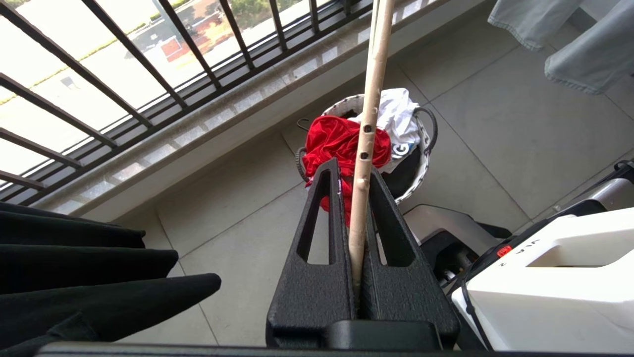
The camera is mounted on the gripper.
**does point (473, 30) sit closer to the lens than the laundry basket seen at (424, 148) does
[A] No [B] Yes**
[A] No

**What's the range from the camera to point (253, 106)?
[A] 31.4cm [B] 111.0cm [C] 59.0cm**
[B] 111.0cm

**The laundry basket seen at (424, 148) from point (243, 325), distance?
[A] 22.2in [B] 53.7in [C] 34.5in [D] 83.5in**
[C] 34.5in

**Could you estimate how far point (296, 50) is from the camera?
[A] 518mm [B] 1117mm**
[B] 1117mm

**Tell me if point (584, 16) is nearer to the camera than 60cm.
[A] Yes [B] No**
[B] No

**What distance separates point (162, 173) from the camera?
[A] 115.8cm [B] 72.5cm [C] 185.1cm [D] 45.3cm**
[A] 115.8cm

